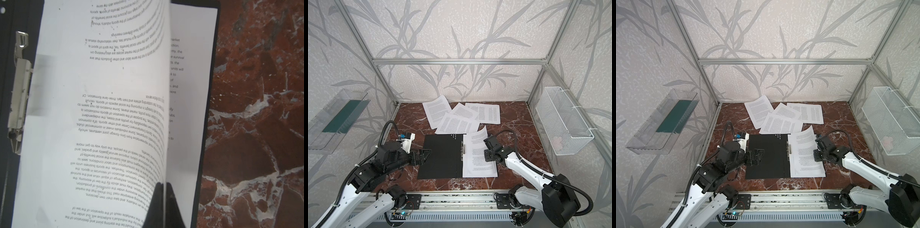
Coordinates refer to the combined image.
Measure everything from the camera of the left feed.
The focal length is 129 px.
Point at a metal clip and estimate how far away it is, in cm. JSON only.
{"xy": [18, 94], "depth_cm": 13.4}
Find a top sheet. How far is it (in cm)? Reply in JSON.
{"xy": [106, 118], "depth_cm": 15.3}
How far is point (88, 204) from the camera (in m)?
0.154
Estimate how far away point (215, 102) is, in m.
0.154
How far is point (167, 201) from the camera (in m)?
0.073
